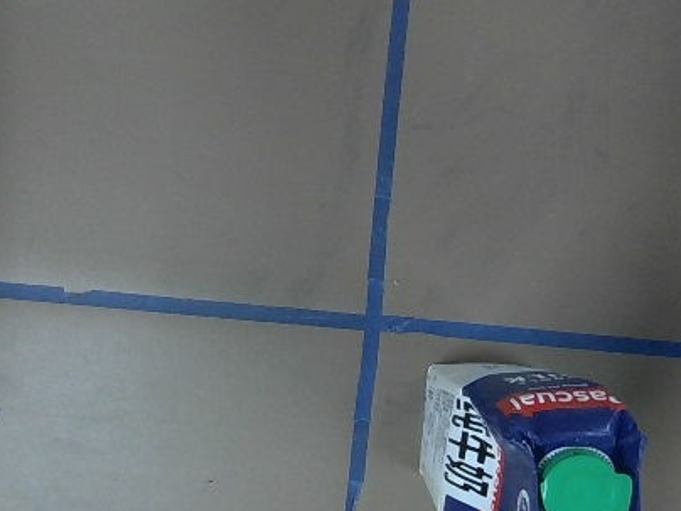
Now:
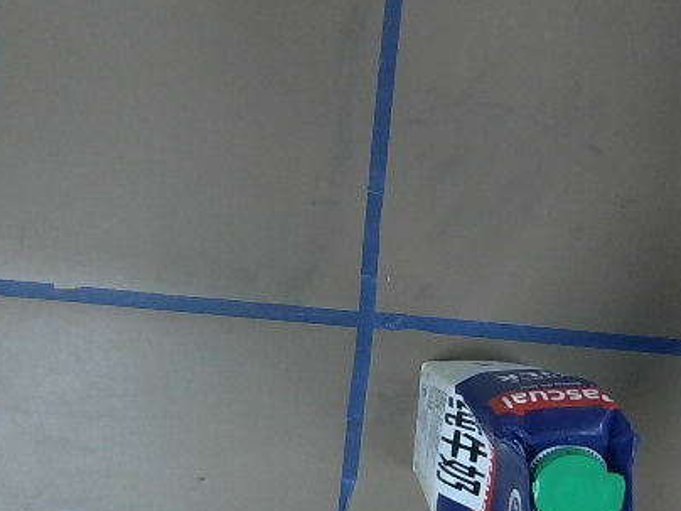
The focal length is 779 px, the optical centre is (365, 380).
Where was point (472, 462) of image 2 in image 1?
[480, 464]
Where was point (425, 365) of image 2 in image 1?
[432, 367]
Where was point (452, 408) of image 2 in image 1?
[459, 410]
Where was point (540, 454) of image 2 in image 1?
[548, 455]
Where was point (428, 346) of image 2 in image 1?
[435, 349]
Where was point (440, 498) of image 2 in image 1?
[448, 499]
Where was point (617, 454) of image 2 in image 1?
[625, 455]
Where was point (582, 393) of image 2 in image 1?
[589, 395]
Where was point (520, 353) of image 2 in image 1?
[526, 356]
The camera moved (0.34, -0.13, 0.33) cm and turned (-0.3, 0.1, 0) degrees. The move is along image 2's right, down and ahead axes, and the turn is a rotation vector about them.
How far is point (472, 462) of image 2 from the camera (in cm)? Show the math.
Match in image 1: (480, 464)
Lens distortion: small
With the camera's turn undone = (480, 464) rotated by (0.3, -0.1, 0) degrees = (479, 460)
Parallax in x = 479 - 472 = 7 px, too small to triangulate
Depth by eye ≈ 36.1 cm
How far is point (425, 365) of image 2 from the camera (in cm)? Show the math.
Match in image 1: (432, 367)
Lens distortion: small
With the camera's turn undone = (432, 367) rotated by (0.3, -0.1, 0) degrees = (431, 363)
Parallax in x = 431 - 425 = 6 px, too small to triangulate
Depth by eye ≈ 48.8 cm
